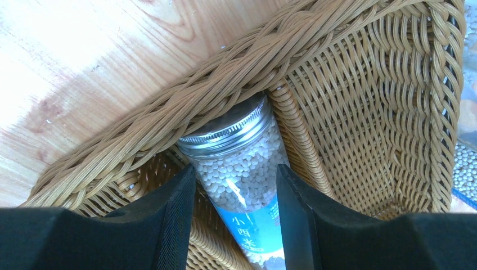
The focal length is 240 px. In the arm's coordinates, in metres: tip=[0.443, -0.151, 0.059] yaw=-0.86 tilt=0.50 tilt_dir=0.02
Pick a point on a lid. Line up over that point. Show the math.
Lid: at (229, 131)
Where the gripper would land: (241, 167)
Offset right in the picture ≈ -0.011 m
Offset up in the picture ≈ 0.033 m
Picture right, in the arm's axes = (cos(yaw), sin(yaw)) = (cos(-0.86), sin(-0.86)) = (0.652, -0.758)
Picture up, in the arm's axes = (-sin(yaw), cos(yaw)) = (0.758, 0.652)
Move = offset right × picture right + offset up × picture up = -0.011 × (0.652, -0.758) + 0.033 × (0.758, 0.652) = (0.018, 0.030) m
New position = tip + move = (0.443, -0.151) + (0.018, 0.030) = (0.461, -0.121) m
Distance to move = √(0.018² + 0.030²) = 0.035 m
Lined up before the move (within 0.02 m)? 0.035 ≥ 0.02, so no
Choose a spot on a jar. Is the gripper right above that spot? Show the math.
Jar: at (234, 148)
Where the gripper would land: (241, 167)
Offset right in the picture ≈ -0.008 m
Offset up in the picture ≈ 0.023 m
Picture right, in the arm's axes = (cos(yaw), sin(yaw)) = (cos(-0.86), sin(-0.86)) = (0.652, -0.758)
Picture up, in the arm's axes = (-sin(yaw), cos(yaw)) = (0.758, 0.652)
Move = offset right × picture right + offset up × picture up = -0.008 × (0.652, -0.758) + 0.023 × (0.758, 0.652) = (0.012, 0.021) m
New position = tip + move = (0.443, -0.151) + (0.012, 0.021) = (0.455, -0.130) m
Distance to move = √(0.012² + 0.021²) = 0.024 m
Lined up (within 0.02 m)? 0.024 ≥ 0.02, so no
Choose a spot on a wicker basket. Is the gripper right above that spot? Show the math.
Wicker basket: at (353, 61)
Where the gripper would land: (241, 167)
Offset right in the picture ≈ 0.099 m
Offset up in the picture ≈ 0.052 m
Picture right, in the arm's axes = (cos(yaw), sin(yaw)) = (cos(-0.86), sin(-0.86)) = (0.652, -0.758)
Picture up, in the arm's axes = (-sin(yaw), cos(yaw)) = (0.758, 0.652)
Move = offset right × picture right + offset up × picture up = 0.099 × (0.652, -0.758) + 0.052 × (0.758, 0.652) = (0.104, -0.041) m
New position = tip + move = (0.443, -0.151) + (0.104, -0.041) = (0.547, -0.192) m
Distance to move = √(0.104² + (-0.041)²) = 0.112 m
Lined up (within 0.02 m)? 0.112 ≥ 0.02, so no
